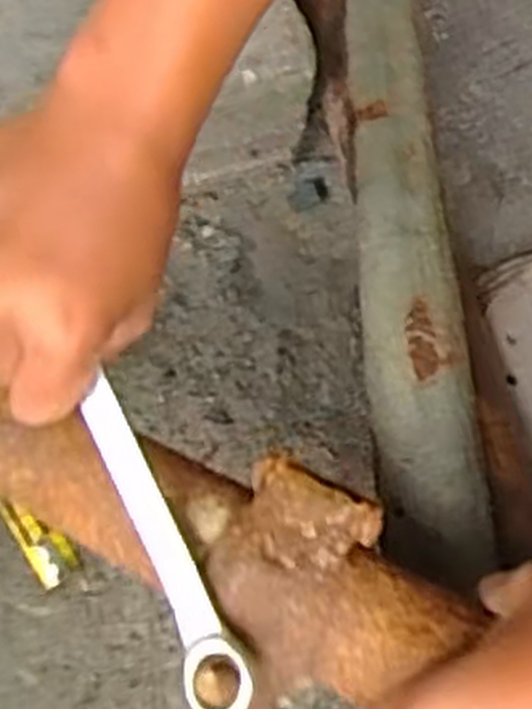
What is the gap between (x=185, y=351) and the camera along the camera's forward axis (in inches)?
22.97

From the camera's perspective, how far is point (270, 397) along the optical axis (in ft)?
1.879

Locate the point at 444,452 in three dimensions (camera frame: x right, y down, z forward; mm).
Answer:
(76, 40, 426)

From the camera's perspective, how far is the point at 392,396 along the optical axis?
1.445 feet

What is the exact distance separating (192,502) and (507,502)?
0.509 feet

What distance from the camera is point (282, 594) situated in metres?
0.355

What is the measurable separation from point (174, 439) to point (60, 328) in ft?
0.837

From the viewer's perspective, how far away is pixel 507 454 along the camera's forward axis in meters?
0.465

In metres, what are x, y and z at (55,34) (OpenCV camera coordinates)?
(-0.119, -0.179, 0.517)

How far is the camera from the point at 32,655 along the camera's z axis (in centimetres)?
53.6

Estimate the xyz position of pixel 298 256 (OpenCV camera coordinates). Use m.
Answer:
(0.020, -0.062, 0.600)

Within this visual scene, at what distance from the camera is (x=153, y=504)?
36.8 centimetres

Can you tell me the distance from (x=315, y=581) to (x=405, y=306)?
14.6cm

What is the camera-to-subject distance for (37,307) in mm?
319

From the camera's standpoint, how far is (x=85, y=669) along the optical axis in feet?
1.748

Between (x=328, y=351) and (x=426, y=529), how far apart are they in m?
0.179

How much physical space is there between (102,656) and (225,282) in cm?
21.3
